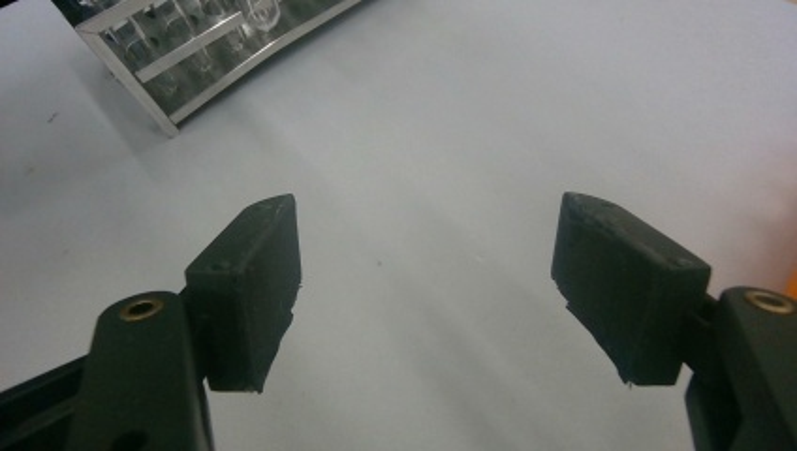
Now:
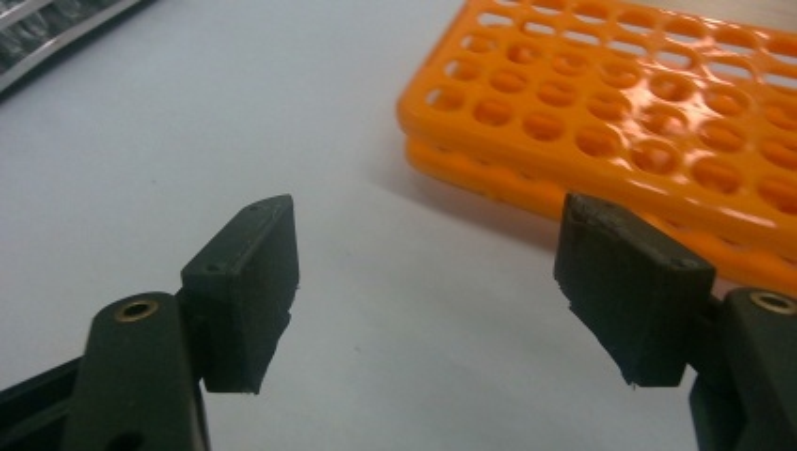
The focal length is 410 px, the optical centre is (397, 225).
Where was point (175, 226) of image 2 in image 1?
[405, 341]
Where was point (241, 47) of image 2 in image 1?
[488, 85]
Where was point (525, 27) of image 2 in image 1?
out of view
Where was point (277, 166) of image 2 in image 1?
[540, 285]
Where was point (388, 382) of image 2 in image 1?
out of view
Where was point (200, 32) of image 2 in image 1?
[435, 51]
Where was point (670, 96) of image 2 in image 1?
out of view
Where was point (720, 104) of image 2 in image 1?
out of view
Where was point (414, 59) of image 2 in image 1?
[736, 156]
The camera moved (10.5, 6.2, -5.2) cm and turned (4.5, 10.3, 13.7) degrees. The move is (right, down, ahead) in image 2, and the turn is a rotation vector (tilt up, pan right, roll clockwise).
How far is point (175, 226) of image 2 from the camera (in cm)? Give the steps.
In image 1: (405, 341)
Lens distortion: small
Corrected for the turn = (405, 341) rotated by (-4.5, -10.3, -13.7) degrees = (363, 381)
Disparity in x = 363 − 175 = 188 px
Pixels from centre = 363 − 397 = -34 px
Depth = (focal length × move right − pixels from centre × move ahead) / disparity = (410 × 10.5 − (-34) × (-5.2)) / 188 = (4305 − 176.8) / 188 = 4128.2 / 188 = 22.0 cm
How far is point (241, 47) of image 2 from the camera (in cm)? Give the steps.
In image 1: (488, 85)
Lens distortion: small
Corrected for the turn = (488, 85) rotated by (-4.5, -10.3, -13.7) degrees = (382, 114)
Disparity in x = 382 − 241 = 141 px
Pixels from centre = 382 − 397 = -15 px
Depth = (focal length × move right − pixels from centre × move ahead) / disparity = (410 × 10.5 − (-15) × (-5.2)) / 141 = (4305 − 78) / 141 = 4227 / 141 = 30.0 cm
